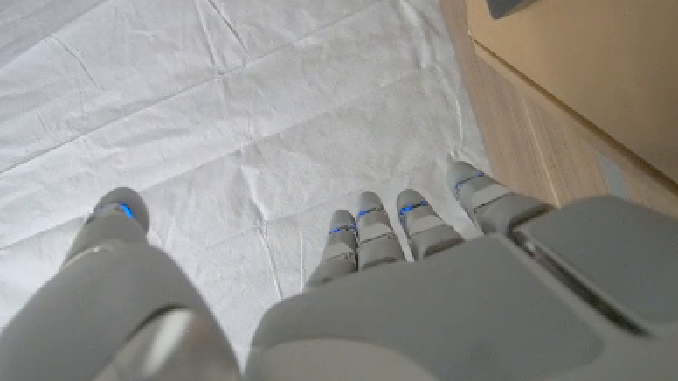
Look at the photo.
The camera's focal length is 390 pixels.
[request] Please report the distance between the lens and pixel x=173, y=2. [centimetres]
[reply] 59.5 cm
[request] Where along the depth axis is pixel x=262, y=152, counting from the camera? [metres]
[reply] 0.571 m
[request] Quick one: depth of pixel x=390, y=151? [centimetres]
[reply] 55.5 cm
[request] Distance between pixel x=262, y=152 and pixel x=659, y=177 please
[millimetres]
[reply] 484 mm
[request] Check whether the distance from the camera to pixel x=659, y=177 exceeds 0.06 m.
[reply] Yes
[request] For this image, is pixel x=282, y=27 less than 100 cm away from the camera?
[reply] Yes
